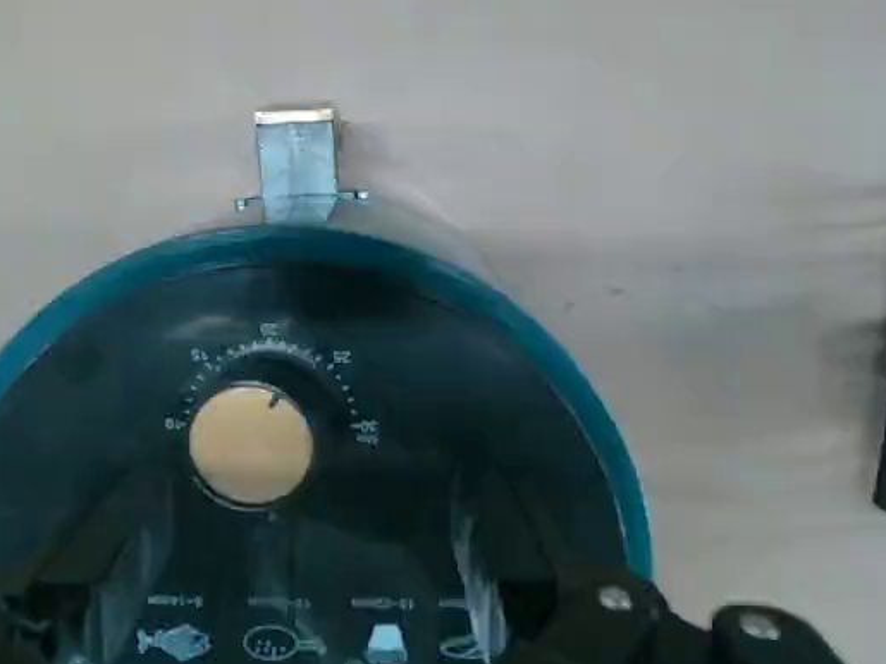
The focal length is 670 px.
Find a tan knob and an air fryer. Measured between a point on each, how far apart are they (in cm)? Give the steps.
Tan knob: pixel (250, 446), depth ≈ 16.1 cm
Air fryer: pixel (527, 442), depth ≈ 18.0 cm
Difference in the image plane ≈ 7.2 cm
Depth difference = 18.0 - 16.1 = 1.9 cm
Distance = √(difference in the image plane² + depth difference²) = √(7.2² + 1.9²) = 7.4 cm
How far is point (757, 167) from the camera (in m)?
0.422
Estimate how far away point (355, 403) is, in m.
0.179
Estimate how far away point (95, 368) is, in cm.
18.0
